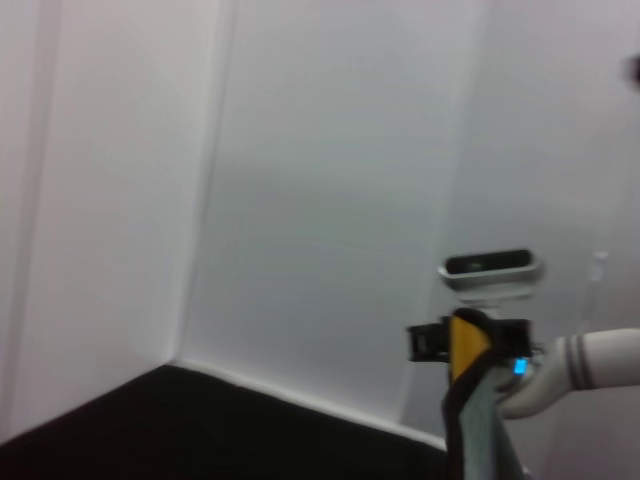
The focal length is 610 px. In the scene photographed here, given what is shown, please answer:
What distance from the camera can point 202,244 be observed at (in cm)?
97.5

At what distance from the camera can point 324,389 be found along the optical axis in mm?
951

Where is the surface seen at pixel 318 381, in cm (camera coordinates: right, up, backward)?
(0.8, -21.7, -95.3)

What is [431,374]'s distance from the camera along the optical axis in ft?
2.95

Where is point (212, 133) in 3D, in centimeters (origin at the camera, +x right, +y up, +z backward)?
(-15.6, 16.9, -94.2)

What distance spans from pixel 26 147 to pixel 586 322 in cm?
72.7

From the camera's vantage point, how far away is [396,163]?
88.2 centimetres

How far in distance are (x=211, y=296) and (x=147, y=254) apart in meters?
0.16

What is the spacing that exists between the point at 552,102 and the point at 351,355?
0.46 metres

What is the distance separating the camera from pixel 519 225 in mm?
847

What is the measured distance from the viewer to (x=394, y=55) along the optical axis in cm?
86.6

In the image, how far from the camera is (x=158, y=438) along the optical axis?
0.77 m

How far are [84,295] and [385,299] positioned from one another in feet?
1.38

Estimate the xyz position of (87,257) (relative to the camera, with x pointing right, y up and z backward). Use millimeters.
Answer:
(-274, -18, -743)

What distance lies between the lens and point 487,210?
85.5cm

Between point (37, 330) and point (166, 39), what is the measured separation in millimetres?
396

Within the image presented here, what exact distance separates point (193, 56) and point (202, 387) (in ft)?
1.62

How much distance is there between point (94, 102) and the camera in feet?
2.28
